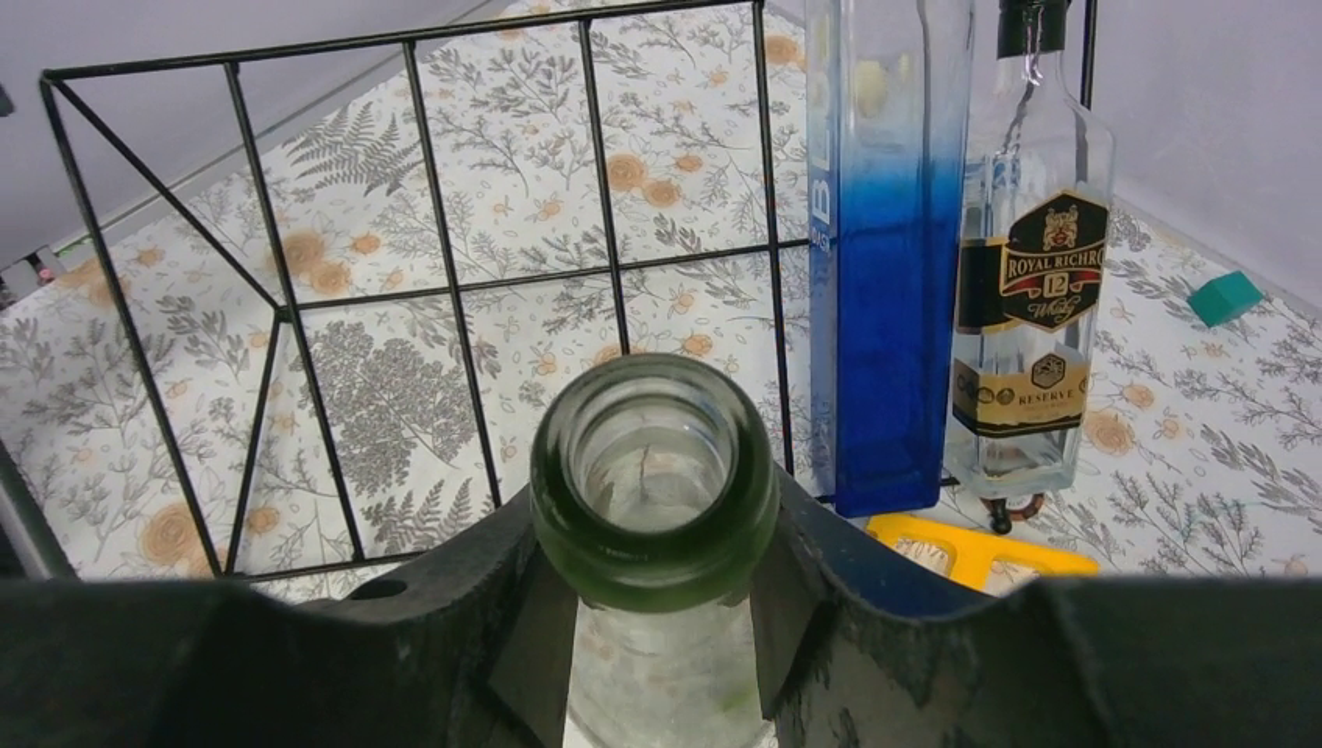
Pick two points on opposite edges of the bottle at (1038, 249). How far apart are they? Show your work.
True span: about 6.9 cm
Opposite edges: (962, 244), (1105, 255)
Apparent span = sqrt((1105 - 962)^2 + (255 - 244)^2) = 143 px
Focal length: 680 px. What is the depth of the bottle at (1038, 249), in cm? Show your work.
Distance from the camera = focal length * true span / apparent span = 680 * 6.9 / 143 = 32.8 cm
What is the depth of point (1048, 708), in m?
0.034
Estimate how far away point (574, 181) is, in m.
0.550
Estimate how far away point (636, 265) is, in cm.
49.9
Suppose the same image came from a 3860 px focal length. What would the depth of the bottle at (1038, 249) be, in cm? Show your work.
Distance from the camera = focal length * true span / apparent span = 3860 * 6.9 / 143 = 186.3 cm
